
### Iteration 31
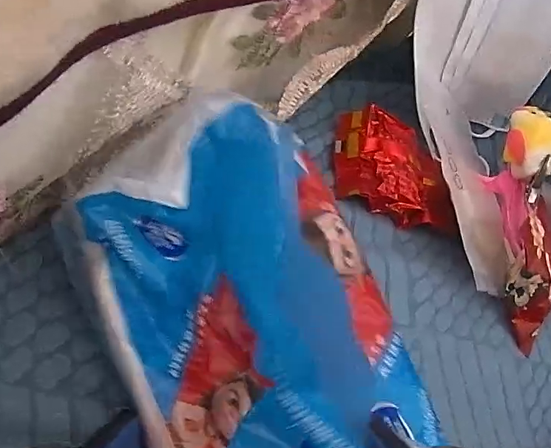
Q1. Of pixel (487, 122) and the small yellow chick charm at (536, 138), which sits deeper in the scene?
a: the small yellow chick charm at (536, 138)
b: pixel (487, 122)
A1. b

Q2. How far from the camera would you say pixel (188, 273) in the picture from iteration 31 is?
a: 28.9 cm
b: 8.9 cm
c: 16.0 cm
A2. c

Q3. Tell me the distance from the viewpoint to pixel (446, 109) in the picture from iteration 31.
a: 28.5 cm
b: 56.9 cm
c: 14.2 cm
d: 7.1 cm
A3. a


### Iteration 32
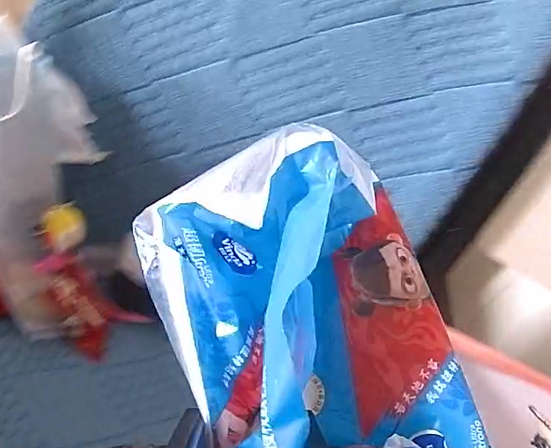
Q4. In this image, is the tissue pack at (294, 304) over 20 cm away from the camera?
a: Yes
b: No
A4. b

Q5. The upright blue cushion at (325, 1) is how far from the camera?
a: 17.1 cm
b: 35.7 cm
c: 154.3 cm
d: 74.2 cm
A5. b

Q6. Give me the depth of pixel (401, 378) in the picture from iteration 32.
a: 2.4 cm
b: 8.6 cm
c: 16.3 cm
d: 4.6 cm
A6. c

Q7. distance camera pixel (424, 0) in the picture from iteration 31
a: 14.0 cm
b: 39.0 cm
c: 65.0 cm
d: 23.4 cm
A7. d

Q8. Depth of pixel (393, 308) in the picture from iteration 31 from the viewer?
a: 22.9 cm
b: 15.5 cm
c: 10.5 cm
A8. a

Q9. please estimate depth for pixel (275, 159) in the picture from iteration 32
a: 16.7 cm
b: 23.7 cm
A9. a

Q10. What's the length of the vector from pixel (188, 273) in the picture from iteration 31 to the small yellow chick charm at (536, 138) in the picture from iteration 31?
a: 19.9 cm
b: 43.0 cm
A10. a

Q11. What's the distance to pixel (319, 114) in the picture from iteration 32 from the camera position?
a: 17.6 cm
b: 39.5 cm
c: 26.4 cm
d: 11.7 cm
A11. b

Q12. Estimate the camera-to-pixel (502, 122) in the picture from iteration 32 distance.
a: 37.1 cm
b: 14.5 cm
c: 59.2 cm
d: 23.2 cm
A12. a

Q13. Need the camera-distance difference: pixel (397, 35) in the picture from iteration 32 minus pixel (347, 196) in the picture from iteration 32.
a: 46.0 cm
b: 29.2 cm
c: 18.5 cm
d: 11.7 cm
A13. c

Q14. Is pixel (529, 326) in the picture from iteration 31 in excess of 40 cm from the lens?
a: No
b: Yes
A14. a

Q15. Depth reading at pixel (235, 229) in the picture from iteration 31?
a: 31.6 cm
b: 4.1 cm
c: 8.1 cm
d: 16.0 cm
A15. d

